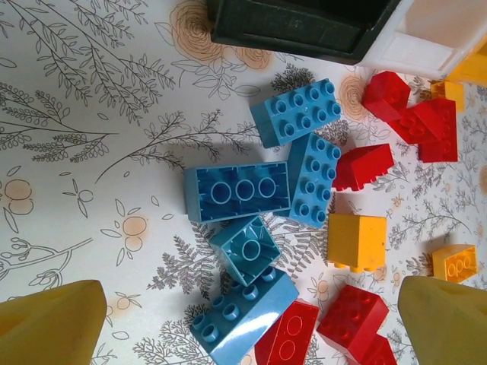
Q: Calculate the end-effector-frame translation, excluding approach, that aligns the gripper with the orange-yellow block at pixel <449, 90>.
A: 217 mm right and 23 mm up in the gripper's frame.
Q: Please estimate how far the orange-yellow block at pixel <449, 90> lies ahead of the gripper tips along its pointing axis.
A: Roughly 261 mm.
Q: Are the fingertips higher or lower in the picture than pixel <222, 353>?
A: In the picture, the fingertips appear higher than pixel <222, 353>.
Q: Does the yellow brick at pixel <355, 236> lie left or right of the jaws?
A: Right.
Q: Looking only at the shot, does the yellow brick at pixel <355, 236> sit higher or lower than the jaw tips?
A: The yellow brick at pixel <355, 236> is higher in the shot.
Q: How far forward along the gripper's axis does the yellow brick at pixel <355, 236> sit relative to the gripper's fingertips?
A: Close to 111 mm.
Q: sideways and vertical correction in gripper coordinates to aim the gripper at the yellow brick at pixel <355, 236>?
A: To center the yellow brick at pixel <355, 236> on the tool axis, the gripper moves 79 mm right and 59 mm down.
